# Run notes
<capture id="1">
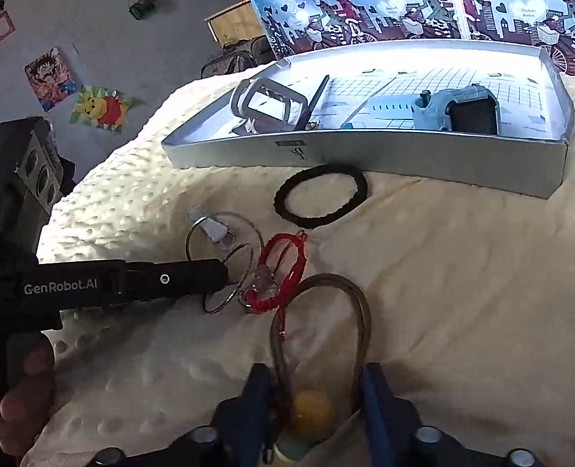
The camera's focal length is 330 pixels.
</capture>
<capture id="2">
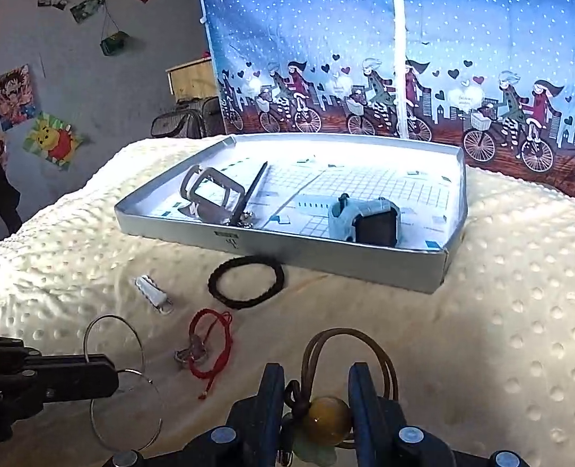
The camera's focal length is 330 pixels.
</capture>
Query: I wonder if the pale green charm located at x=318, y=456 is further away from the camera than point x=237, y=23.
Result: no
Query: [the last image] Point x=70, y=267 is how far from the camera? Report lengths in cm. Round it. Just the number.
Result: 28
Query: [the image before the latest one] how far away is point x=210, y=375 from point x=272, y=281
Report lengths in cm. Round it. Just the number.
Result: 5
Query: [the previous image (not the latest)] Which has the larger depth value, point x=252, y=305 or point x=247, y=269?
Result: point x=247, y=269
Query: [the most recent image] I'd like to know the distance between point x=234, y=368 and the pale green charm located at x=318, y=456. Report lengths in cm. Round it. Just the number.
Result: 9
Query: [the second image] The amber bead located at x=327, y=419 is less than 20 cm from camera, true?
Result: yes
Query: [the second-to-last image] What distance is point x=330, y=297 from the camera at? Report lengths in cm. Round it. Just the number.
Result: 14
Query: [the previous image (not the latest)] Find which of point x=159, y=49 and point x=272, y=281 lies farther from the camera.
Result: point x=159, y=49
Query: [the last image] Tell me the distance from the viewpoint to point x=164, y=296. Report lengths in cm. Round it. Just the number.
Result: 23
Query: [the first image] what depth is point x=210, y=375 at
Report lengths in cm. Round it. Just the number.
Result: 12
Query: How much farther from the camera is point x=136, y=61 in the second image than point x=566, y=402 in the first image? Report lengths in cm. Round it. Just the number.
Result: 196
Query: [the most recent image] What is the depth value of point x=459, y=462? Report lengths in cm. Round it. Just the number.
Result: 6
